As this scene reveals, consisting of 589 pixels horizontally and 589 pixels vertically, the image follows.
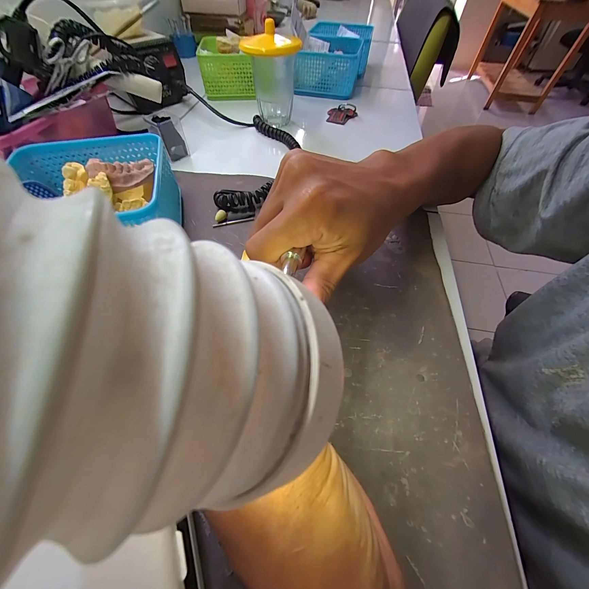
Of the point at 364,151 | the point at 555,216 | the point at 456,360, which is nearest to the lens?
the point at 456,360

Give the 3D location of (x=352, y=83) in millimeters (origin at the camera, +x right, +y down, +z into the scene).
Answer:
(106, -390, 470)

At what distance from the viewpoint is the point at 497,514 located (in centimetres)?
14.2

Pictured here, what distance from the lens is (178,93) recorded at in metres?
0.45

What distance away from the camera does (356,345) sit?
19.8 centimetres

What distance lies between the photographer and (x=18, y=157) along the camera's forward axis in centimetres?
24.0

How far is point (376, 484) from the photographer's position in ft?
0.48

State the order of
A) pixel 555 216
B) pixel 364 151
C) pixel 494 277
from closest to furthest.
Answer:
pixel 555 216 < pixel 364 151 < pixel 494 277

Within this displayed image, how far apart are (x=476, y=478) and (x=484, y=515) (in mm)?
16

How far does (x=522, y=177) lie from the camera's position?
0.25m

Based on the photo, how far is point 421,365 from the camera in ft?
0.62

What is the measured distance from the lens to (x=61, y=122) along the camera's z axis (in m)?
0.31

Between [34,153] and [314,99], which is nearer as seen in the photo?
[34,153]

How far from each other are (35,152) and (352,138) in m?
0.42

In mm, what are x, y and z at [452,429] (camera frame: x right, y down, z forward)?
(103, 88, 165)

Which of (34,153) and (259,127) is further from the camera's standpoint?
(259,127)

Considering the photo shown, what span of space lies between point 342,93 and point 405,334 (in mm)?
494

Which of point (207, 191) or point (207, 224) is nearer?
point (207, 224)

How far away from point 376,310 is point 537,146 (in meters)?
0.23

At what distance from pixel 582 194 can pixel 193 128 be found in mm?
524

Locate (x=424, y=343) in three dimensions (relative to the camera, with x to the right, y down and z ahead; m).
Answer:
(0.102, 0.039, 0.200)

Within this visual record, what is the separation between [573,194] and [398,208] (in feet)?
0.54

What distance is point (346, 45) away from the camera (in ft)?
1.65
